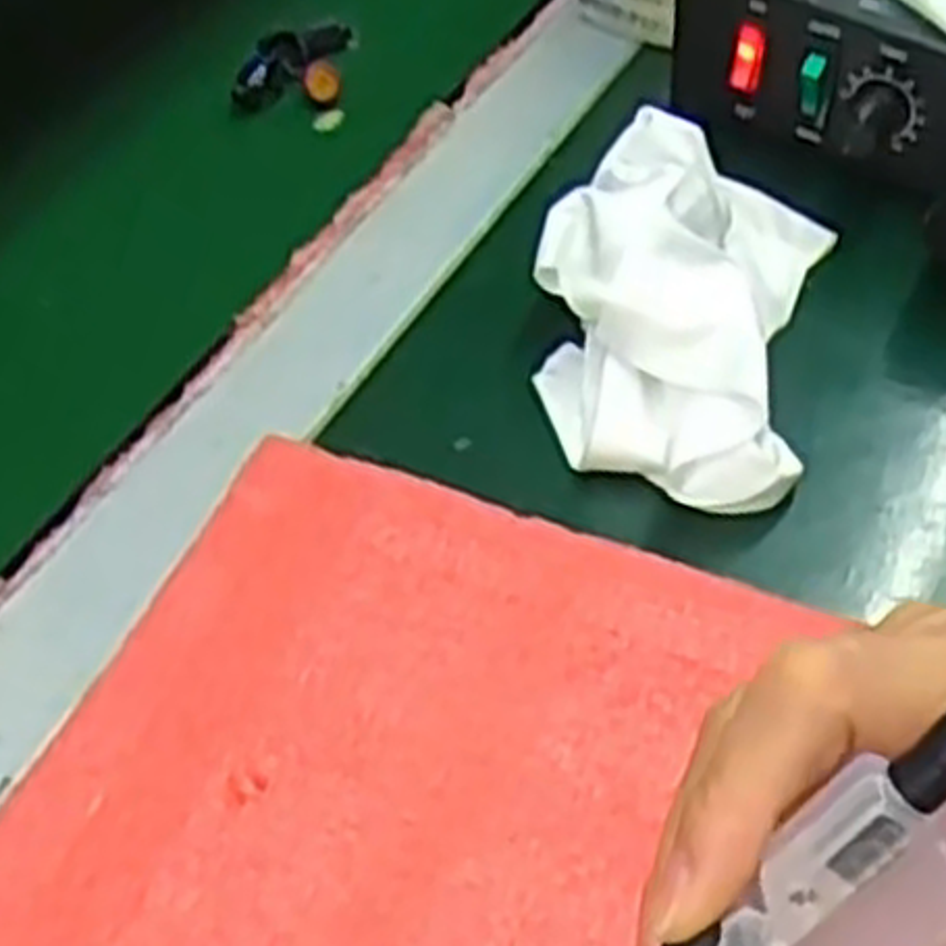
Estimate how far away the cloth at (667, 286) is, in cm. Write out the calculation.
Opposite edges: (685, 119), (685, 506)
True span ≈ 10.9 cm
Span in pixels = 506 − 119 = 387 px
Focal length ≈ 1540 px
Depth = focal length × true span / span in pixels = 1540 × 10.9 / 387 = 43.4 cm
